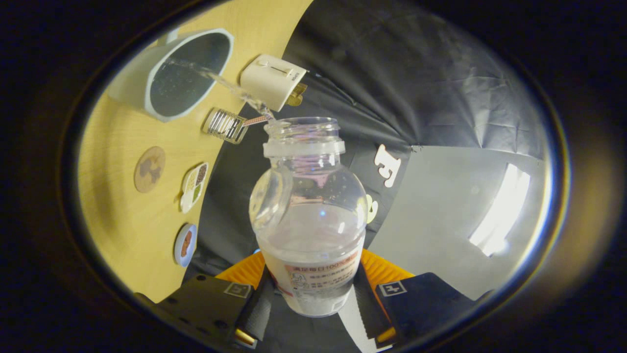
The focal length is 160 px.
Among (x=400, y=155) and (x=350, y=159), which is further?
(x=400, y=155)

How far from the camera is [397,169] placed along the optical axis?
4.279 feet

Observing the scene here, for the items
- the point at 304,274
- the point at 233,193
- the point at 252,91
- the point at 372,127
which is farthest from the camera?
the point at 372,127

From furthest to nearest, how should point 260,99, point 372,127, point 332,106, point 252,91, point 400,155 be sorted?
point 400,155, point 372,127, point 332,106, point 260,99, point 252,91

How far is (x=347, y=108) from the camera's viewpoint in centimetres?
94.3

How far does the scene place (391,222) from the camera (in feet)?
4.836

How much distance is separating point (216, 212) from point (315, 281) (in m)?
0.811

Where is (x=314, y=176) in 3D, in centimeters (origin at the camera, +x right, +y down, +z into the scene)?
(-0.1, -0.3, 7.7)

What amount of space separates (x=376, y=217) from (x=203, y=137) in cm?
134.8

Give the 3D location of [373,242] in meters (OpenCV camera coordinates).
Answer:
(0.558, 0.690, 1.433)

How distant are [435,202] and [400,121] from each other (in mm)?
949

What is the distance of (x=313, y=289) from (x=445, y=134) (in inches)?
53.68

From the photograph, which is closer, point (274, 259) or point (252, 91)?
point (274, 259)

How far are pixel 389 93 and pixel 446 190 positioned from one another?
117.0 cm

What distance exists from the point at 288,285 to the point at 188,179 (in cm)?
36.8

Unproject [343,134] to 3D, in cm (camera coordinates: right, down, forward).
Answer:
(16.7, -35.0, 96.1)

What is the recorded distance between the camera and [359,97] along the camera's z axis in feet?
2.964

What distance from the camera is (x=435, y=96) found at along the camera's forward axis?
1.851 ft

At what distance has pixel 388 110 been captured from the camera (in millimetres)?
939

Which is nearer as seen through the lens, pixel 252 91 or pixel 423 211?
pixel 252 91

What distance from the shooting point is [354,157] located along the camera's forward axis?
1034mm

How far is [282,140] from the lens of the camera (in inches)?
2.93

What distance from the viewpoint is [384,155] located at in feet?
3.863
